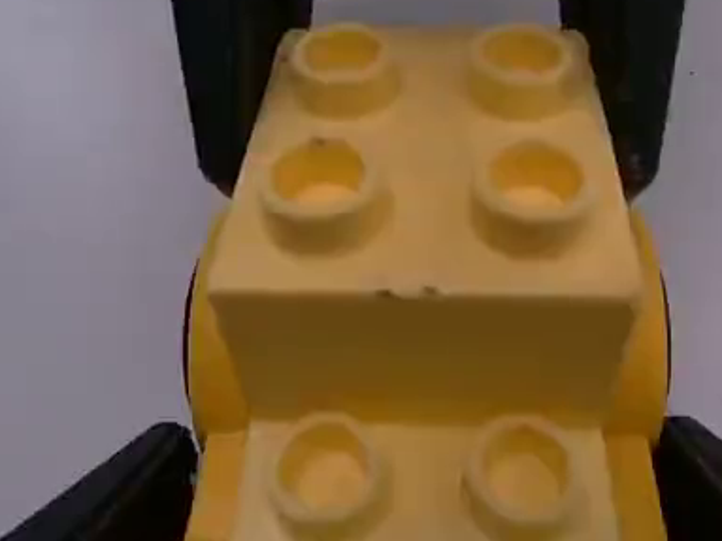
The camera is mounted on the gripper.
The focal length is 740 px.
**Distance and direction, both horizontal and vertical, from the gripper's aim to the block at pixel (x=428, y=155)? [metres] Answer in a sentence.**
Relative to where the gripper currently aims, the block lies 0.000 m right and 0.046 m up.

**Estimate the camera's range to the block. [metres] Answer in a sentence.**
The block sits 0.067 m from the camera.

